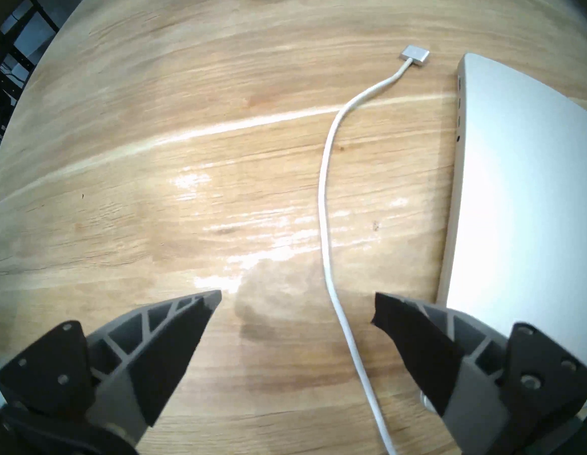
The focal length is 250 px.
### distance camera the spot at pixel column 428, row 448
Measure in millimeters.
105

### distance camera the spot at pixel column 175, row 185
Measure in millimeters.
154

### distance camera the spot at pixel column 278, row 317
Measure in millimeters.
129

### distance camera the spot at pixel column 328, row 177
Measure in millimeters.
145

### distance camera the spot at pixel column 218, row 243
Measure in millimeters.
142

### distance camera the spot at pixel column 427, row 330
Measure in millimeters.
74

